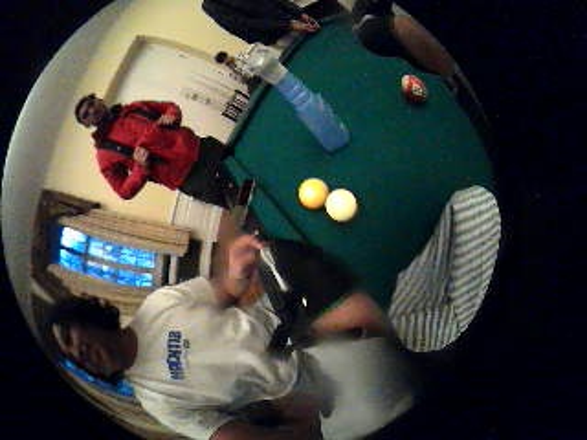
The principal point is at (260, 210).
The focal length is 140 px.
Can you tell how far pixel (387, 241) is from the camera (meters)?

0.157 meters.

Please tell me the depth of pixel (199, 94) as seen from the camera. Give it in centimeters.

176.1 centimeters, roughly.

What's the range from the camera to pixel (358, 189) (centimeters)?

The depth is 21.1 centimeters.

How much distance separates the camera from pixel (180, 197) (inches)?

That's 79.1 inches.

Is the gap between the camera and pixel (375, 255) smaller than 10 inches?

yes

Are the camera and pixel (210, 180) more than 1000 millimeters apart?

no

